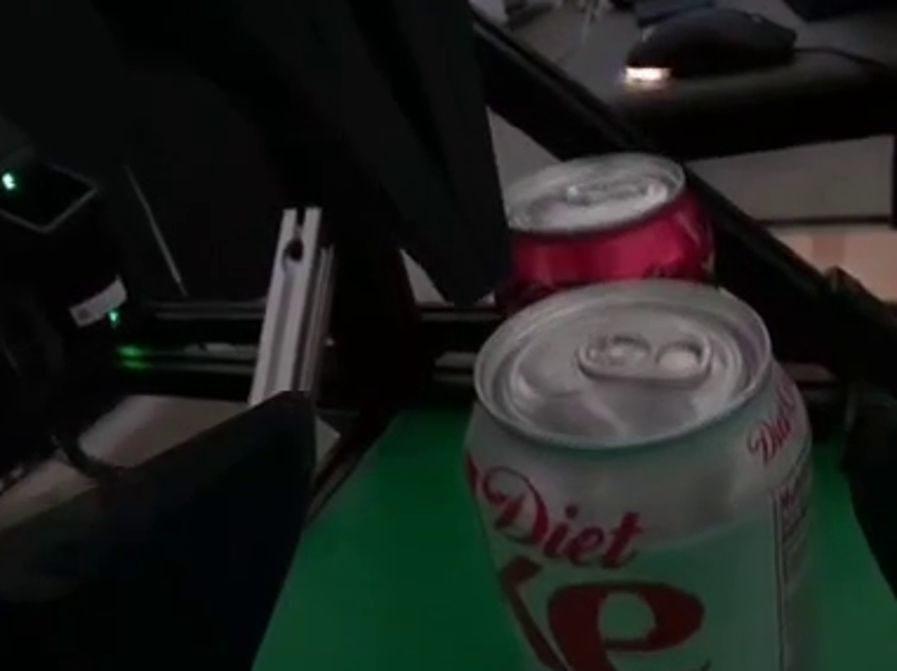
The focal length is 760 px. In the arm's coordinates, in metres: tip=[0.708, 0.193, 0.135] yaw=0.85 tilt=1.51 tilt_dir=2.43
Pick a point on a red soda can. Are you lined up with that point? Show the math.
Red soda can: pixel (608, 229)
Spot straight below the gripper: (602, 554)
Gap right in the picture ≈ 0.017 m
Gap up in the picture ≈ 0.093 m
Picture right, in the arm's axes = (cos(yaw), sin(yaw)) = (cos(0.85), sin(0.85)) = (0.660, 0.751)
Picture up, in the arm's axes = (-sin(yaw), cos(yaw)) = (-0.751, 0.660)
Move = gap right × picture right + gap up × picture up = 0.017 × (0.660, 0.751) + 0.093 × (-0.751, 0.660) = (-0.059, 0.074) m
Target = tip + move = (0.708, 0.193) + (-0.059, 0.074) = (0.649, 0.267) m
Length of the move = √((-0.059)² + 0.074²) = 0.095 m
Lined up (within 0.02 m)? 0.095 ≥ 0.02, so no
